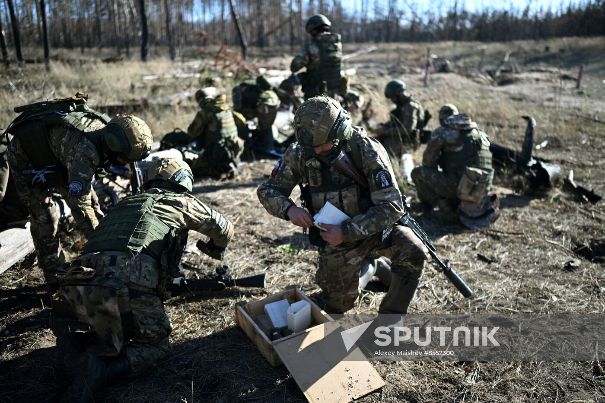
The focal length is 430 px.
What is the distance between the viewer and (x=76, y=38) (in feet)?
115

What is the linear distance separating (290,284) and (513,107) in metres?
10.7

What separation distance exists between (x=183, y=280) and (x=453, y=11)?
135ft

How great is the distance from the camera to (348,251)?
3471 mm

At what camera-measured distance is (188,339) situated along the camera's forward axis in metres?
3.43

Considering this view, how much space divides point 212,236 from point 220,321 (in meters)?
0.78

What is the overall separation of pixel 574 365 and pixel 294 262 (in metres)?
2.65

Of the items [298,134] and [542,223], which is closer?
[298,134]

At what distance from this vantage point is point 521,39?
34.6 metres

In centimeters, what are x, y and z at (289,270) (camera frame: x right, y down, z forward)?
(-14, 73, 452)

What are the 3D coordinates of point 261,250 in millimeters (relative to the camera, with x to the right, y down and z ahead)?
(-476, 574, 4969)

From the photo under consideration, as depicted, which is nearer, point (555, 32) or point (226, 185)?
point (226, 185)

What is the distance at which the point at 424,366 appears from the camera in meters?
3.15

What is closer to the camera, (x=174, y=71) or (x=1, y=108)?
(x=1, y=108)

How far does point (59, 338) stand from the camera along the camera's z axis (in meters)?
2.83

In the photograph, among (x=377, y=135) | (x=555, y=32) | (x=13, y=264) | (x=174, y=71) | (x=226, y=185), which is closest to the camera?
(x=13, y=264)

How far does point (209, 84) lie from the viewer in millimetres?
13281

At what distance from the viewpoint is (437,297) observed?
4102 millimetres

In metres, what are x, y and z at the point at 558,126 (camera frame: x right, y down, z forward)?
(6.13, -1.79, 10.23)

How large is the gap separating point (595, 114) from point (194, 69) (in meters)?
14.6

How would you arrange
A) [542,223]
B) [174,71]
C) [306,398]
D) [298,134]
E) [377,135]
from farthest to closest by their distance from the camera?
[174,71], [377,135], [542,223], [298,134], [306,398]

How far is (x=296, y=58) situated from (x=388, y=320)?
18.7ft

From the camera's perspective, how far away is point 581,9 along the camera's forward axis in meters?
31.3
